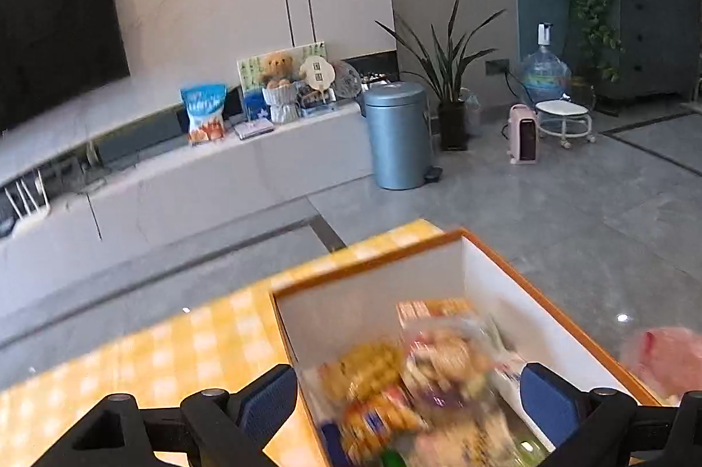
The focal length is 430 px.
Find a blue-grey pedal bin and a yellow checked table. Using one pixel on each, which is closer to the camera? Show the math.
Blue-grey pedal bin: pixel (397, 136), depth ≈ 158.7 cm
Yellow checked table: pixel (133, 362), depth ≈ 47.4 cm
Depths: 47.4 < 158.7
Closer: yellow checked table
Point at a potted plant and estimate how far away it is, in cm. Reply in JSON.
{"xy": [452, 72], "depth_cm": 182.4}
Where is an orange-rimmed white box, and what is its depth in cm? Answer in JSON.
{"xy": [481, 263], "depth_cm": 43.1}
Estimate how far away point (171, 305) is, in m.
1.229
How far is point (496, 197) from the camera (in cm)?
157.4
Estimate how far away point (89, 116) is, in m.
1.329
